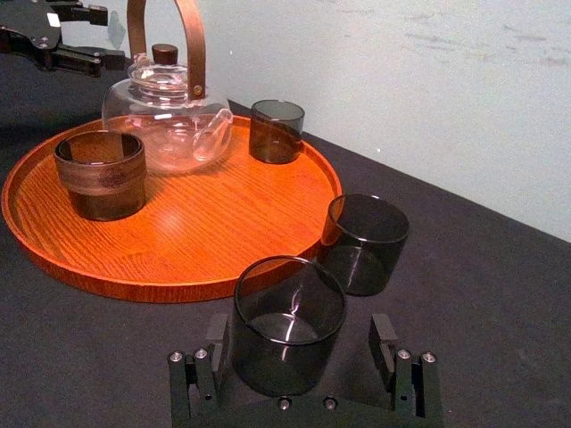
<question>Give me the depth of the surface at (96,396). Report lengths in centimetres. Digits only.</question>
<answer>19.6</answer>
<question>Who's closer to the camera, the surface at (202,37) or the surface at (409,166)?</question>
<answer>surface at (202,37)</answer>
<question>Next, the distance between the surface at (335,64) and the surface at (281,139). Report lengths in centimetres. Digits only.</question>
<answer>14.6</answer>
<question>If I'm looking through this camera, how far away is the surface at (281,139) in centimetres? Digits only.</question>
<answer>41.8</answer>
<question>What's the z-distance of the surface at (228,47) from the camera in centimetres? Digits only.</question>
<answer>56.8</answer>
